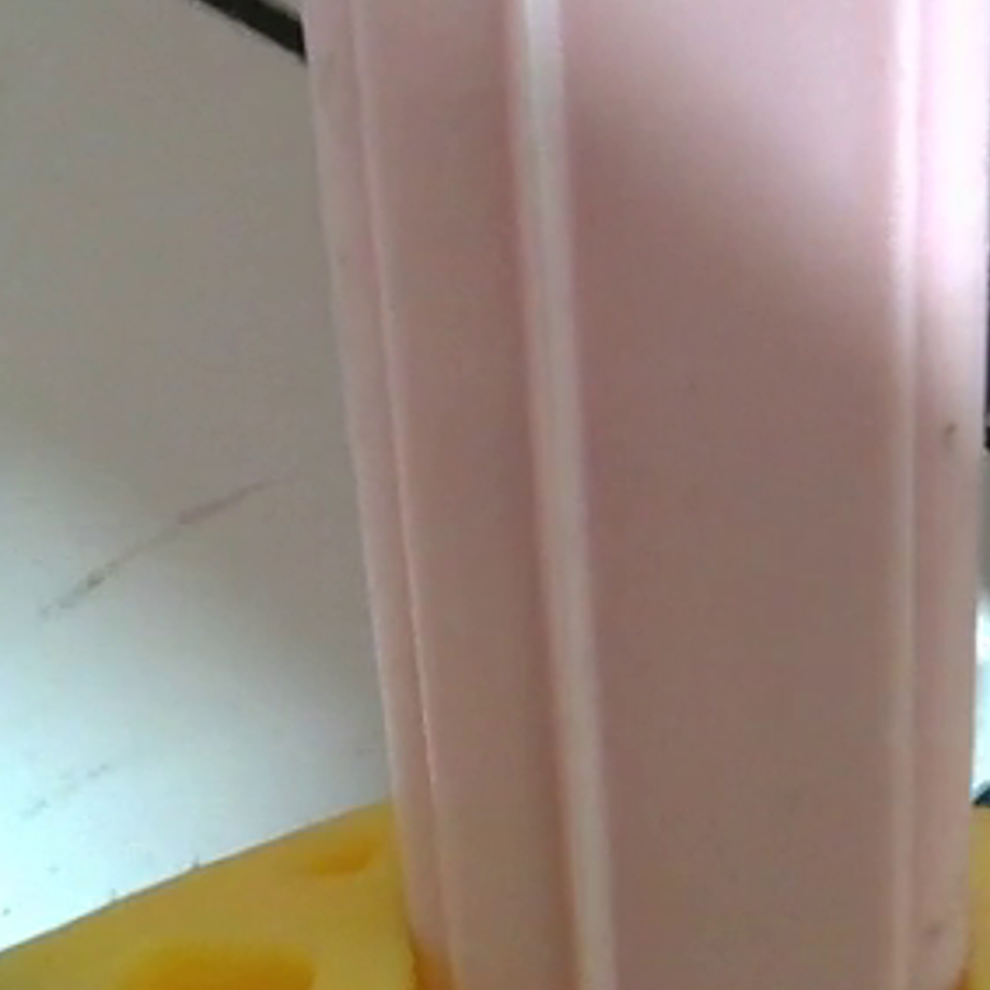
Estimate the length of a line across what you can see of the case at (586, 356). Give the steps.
Real size ≈ 2.7 cm
Edges: (344, 356), (981, 356)
Size in pixels = 981 - 344 = 637 px
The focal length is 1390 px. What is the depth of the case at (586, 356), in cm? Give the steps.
Distance = focal length × real size / size in pixels = 1390 × 2.7 / 637 = 5.9 cm
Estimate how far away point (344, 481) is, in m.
0.147
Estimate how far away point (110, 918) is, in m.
0.074
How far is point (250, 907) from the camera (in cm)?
7.5
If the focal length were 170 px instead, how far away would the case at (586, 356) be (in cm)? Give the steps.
Distance = focal length × real size / size in pixels = 170 × 2.7 / 637 = 0.7 cm
